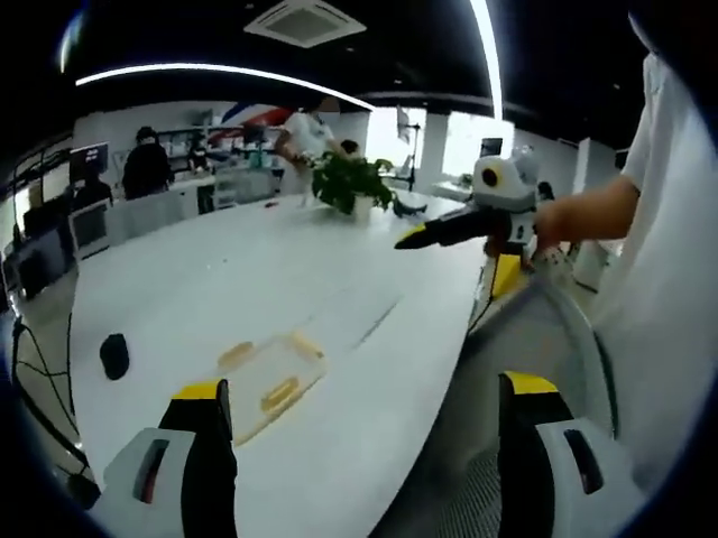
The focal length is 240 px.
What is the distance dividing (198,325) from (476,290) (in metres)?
0.62

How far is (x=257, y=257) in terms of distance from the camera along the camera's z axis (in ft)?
1.97

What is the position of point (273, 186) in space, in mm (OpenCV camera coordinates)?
(-1141, -1039, 2683)

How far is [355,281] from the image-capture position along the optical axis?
0.54 meters

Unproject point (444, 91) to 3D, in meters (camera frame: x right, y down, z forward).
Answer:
(1.651, -3.698, 3.694)

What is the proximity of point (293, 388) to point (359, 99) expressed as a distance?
20.743 ft

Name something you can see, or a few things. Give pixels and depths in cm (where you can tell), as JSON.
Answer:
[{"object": "white sleeve", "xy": [642, 144]}, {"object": "potted plant", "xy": [353, 183], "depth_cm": 87.0}, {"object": "black mouse", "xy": [113, 355]}, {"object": "white table", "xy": [281, 280], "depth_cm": 51.1}, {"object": "clear plastic container", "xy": [269, 381]}]

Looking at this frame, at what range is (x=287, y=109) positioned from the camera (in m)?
4.44

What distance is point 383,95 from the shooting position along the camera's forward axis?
446.0 cm

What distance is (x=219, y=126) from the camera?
355.7 cm

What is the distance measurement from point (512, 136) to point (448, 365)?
225.36 inches

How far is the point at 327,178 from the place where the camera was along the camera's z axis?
34.32 inches

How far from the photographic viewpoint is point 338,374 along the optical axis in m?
0.30

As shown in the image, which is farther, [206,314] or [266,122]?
[266,122]

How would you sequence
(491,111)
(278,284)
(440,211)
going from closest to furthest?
(278,284), (440,211), (491,111)

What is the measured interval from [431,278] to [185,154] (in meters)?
5.02

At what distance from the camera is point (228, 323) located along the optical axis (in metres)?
0.36

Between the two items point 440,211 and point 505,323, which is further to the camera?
point 440,211
